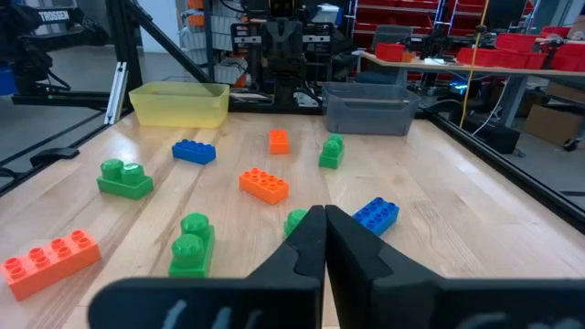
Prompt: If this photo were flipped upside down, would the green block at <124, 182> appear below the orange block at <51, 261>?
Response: Yes.

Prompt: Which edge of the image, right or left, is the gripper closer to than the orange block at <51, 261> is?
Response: Right.

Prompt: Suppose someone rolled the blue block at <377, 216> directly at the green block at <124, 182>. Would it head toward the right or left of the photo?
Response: Left.

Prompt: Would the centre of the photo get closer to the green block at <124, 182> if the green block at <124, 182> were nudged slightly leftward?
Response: No.

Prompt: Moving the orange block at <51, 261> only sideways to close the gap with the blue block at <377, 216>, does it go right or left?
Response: Right.

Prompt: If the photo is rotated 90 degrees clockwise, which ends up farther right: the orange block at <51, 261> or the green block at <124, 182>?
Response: The green block.

